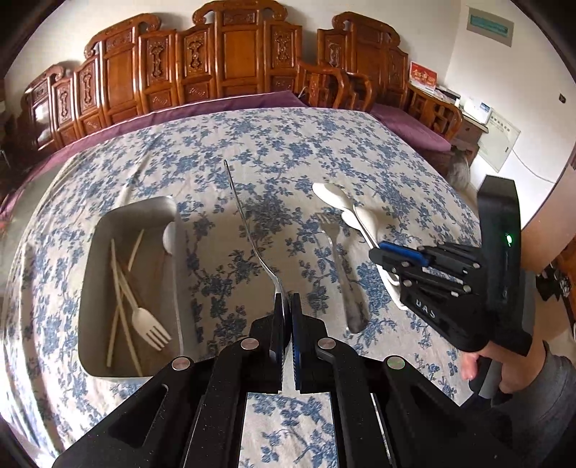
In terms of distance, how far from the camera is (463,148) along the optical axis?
1.128 m

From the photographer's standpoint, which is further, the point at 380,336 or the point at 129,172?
the point at 129,172

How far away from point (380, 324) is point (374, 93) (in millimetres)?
857

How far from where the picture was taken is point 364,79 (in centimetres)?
67.0

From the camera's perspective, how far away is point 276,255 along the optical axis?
0.271 meters

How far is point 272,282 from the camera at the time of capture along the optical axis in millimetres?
248

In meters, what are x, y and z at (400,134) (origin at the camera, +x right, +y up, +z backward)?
(0.521, 0.511, -0.832)

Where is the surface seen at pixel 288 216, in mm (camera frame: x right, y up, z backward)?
(2, 40, -312)

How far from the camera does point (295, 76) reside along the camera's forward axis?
1010 mm

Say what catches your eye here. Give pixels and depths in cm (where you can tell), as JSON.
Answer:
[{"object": "steel fork", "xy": [340, 266], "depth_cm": 26.7}, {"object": "metal ladle-like utensil", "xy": [248, 230], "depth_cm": 29.0}, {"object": "metal tray", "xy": [173, 216]}, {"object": "white fork", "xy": [148, 324], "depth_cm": 17.8}]

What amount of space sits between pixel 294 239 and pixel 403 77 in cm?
165.2

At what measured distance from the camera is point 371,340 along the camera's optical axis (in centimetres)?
21.3

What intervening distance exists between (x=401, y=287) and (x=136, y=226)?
0.324 m

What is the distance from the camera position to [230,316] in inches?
8.63

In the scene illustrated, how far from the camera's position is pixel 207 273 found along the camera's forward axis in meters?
0.246

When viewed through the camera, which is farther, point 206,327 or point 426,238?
point 426,238

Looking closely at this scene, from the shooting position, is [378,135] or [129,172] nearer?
[129,172]

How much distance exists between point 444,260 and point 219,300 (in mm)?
239
